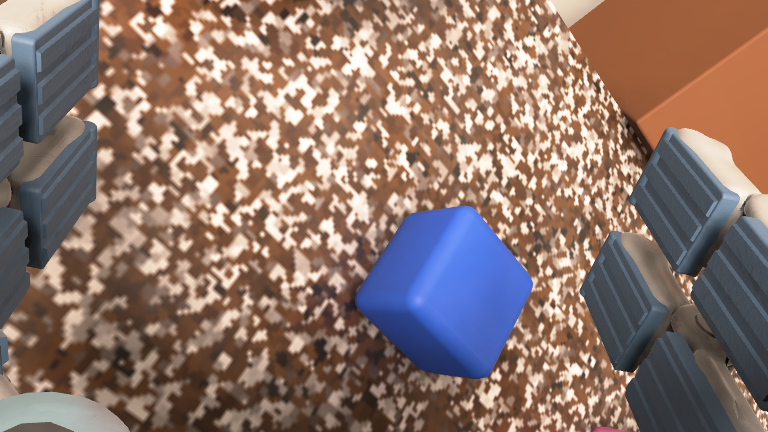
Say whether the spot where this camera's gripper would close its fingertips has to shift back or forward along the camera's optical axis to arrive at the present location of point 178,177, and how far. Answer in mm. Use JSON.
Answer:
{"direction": "forward", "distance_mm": 77}

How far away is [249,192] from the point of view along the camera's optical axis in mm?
241

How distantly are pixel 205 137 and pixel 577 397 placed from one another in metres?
0.228

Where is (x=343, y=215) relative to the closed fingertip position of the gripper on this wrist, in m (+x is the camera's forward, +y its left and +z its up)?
(0.117, 0.013, -0.011)

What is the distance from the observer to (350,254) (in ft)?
0.871

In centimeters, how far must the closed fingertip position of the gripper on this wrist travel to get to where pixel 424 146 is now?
14.9

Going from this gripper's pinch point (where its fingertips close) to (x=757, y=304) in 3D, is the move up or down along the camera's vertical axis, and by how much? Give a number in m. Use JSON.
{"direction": "down", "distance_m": 0.025}

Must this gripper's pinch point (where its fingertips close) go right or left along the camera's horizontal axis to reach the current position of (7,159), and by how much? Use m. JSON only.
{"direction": "left", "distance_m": 0.055}

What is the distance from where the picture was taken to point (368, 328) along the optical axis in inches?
10.54

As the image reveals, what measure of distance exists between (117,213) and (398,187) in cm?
11.5

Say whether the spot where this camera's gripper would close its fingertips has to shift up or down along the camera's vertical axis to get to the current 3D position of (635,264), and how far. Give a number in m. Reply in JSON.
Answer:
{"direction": "down", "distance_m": 0.022}

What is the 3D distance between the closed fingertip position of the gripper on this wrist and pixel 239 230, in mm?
102

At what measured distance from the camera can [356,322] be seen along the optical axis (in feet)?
0.867

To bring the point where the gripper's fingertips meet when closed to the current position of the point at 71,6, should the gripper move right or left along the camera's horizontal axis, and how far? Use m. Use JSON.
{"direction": "left", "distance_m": 0.053}

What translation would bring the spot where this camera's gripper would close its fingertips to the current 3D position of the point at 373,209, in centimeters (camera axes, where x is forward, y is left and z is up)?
(12.6, 0.2, -0.8)

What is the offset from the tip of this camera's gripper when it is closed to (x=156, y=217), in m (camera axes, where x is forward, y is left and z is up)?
(0.071, 0.071, -0.012)

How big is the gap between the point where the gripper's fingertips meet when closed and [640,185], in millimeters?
59

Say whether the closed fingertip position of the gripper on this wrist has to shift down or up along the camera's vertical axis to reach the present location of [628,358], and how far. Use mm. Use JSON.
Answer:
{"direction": "down", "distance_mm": 42}

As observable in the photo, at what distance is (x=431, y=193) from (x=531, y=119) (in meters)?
0.081

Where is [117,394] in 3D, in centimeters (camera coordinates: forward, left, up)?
(20.8, 8.2, -5.5)
